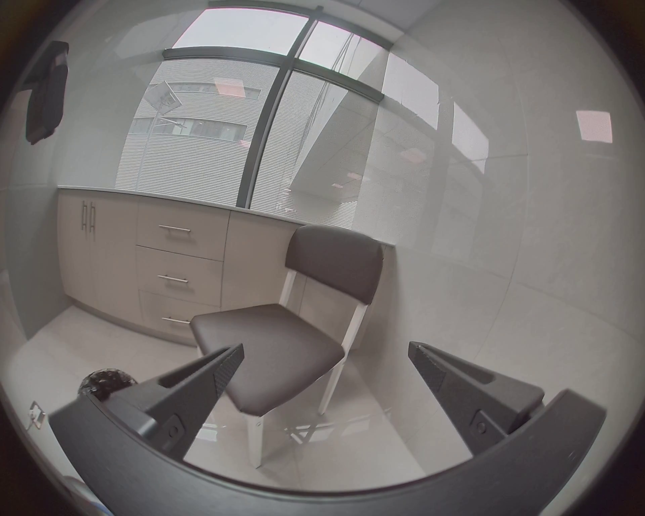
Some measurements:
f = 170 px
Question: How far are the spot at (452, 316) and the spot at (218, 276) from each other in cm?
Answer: 94.1

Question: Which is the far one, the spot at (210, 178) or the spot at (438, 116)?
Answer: spot at (210, 178)

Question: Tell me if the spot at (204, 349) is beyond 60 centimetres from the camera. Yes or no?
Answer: no

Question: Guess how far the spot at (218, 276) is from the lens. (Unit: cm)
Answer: 69.2

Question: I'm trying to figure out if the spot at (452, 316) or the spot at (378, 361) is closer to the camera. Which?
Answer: spot at (452, 316)

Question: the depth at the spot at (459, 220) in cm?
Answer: 53.5

